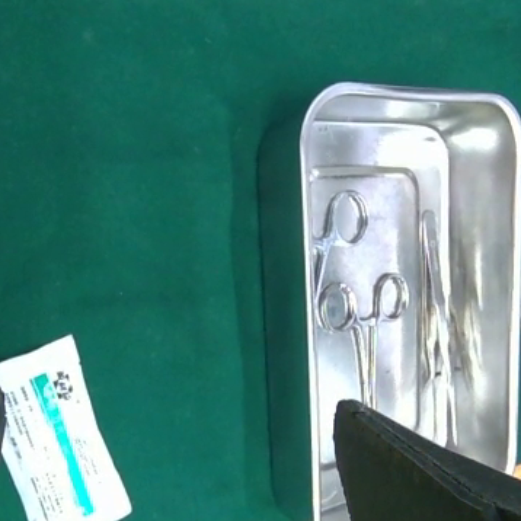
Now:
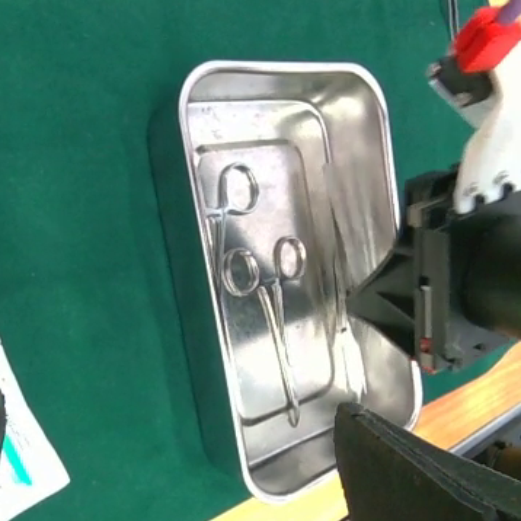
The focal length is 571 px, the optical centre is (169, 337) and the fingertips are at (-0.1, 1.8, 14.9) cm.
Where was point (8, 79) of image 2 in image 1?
[120, 83]
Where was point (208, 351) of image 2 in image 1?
[292, 388]
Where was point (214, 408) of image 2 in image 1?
[289, 448]
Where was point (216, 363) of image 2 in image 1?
[298, 400]
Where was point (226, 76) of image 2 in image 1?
[354, 99]
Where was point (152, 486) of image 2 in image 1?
out of view
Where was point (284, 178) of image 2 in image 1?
[396, 210]
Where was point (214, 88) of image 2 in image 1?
[337, 109]
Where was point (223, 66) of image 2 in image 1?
[354, 90]
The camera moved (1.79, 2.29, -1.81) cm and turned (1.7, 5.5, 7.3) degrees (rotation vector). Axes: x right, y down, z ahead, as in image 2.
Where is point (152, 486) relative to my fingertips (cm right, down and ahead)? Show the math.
Match in image 1: out of view, so can't triangulate
Depth by eye ≈ 32.1 cm
Right of the camera = (x − centre x) × depth ÷ focal length = (152 − 169) × 32.1 ÷ 571 = -1.0 cm
Down from the camera = (y − centre y) × depth ÷ focal length = (486 − 337) × 32.1 ÷ 571 = 8.4 cm
Offset = (right, down, depth) − fingertips = (-1.0, 8.4, 32.1) − (-0.1, 1.8, 14.9) = (-0.9, 6.6, 17.2) cm
Would the fingertips close on that exact spot? no
